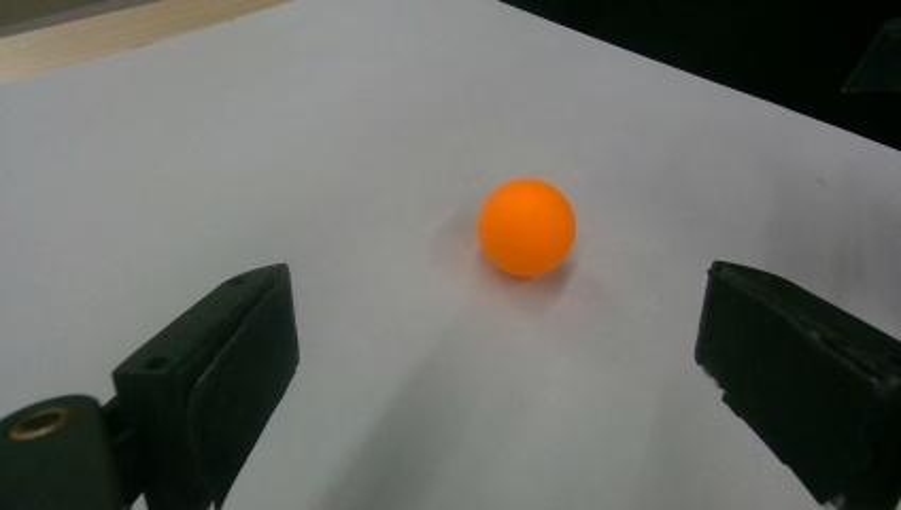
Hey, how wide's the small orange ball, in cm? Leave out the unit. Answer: 3.8
